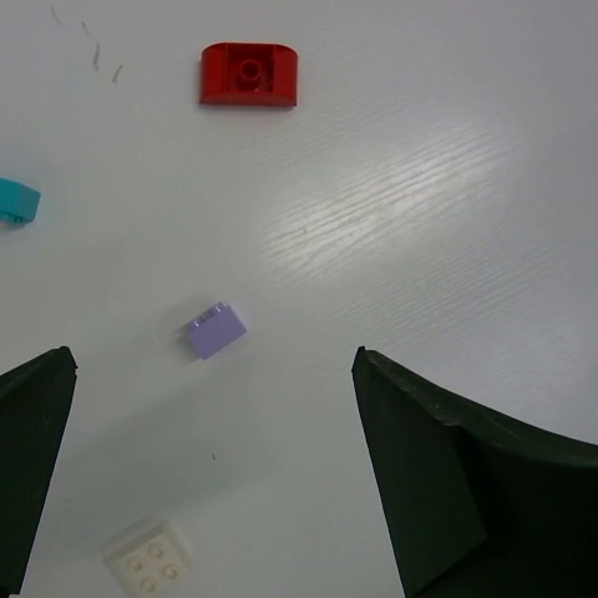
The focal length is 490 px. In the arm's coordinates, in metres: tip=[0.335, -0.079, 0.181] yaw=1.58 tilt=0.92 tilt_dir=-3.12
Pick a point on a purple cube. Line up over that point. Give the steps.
Purple cube: at (217, 329)
Spot straight below the gripper: (225, 341)
Gap right in the image ≈ -0.005 m
Gap up in the image ≈ 0.007 m
Image right, in the arm's axes = (cos(yaw), sin(yaw)) = (cos(1.58), sin(1.58)) = (-0.009, 1.000)
Image up, in the arm's axes = (-sin(yaw), cos(yaw)) = (-1.000, -0.009)
Move = gap right × image right + gap up × image up = -0.005 × (-0.009, 1.000) + 0.007 × (-1.000, -0.009) = (-0.007, -0.005) m
Target = tip + move = (0.335, -0.079) + (-0.007, -0.005) = (0.328, -0.084) m
Length of the move = √((-0.007)² + (-0.005)²) = 0.009 m
Lined up before the move (within 0.02 m)? 0.009 < 0.02, so yes
